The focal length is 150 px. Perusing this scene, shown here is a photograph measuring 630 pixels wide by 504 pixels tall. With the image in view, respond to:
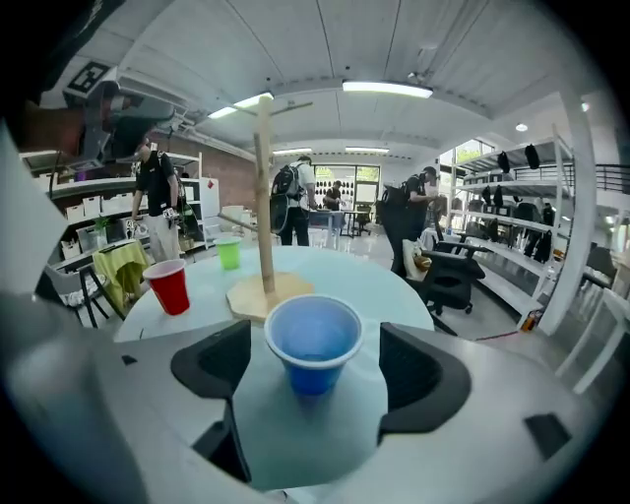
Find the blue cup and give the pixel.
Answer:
(313, 340)

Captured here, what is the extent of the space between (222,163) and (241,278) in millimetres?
4832

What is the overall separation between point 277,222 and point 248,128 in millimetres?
3321

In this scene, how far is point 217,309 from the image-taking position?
0.22 metres

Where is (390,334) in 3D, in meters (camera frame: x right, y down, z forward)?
(0.054, 0.059, 0.089)

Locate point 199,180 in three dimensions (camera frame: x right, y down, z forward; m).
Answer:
(-2.262, -1.383, 2.382)

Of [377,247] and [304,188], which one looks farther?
[377,247]

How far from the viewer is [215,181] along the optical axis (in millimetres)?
2840

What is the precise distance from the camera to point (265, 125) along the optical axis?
0.18 m

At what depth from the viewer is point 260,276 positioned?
31.3 cm

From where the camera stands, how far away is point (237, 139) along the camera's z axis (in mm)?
3461

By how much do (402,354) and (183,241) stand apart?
3.19 metres

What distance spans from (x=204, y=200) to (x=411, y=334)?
11.896ft

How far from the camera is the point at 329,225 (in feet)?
6.72

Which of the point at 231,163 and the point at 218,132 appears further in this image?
the point at 231,163

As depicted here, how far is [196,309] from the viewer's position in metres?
0.21

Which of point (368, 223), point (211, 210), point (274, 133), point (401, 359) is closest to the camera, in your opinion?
point (401, 359)

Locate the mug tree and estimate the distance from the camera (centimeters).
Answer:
(263, 198), 21.5 centimeters

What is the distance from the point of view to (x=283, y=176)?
1.59 m
